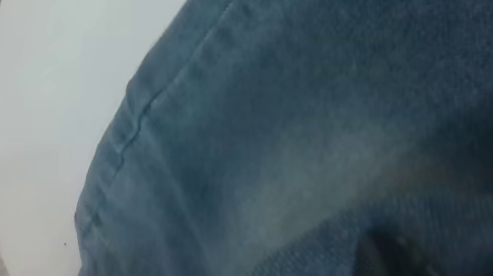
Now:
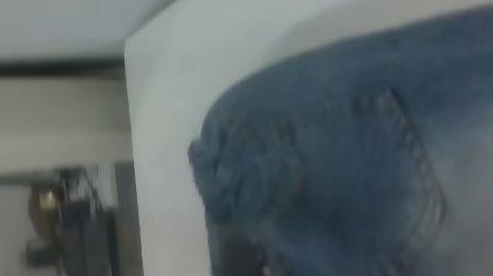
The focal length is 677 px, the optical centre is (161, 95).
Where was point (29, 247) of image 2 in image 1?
out of view
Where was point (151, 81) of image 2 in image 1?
out of view
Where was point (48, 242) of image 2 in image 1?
out of view
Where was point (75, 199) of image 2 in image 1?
out of view
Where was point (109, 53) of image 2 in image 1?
out of view
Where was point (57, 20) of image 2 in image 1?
out of view
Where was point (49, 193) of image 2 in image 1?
out of view
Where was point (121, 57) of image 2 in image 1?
out of view
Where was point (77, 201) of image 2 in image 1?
out of view
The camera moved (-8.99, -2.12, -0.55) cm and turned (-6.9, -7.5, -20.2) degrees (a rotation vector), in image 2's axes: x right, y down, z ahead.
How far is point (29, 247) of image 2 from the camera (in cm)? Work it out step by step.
Match in image 1: out of view, so can't triangulate
Estimated depth ≈ 269.3 cm
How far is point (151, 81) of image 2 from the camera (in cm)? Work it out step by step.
Match in image 1: out of view, so can't triangulate
Estimated depth ≈ 81.4 cm
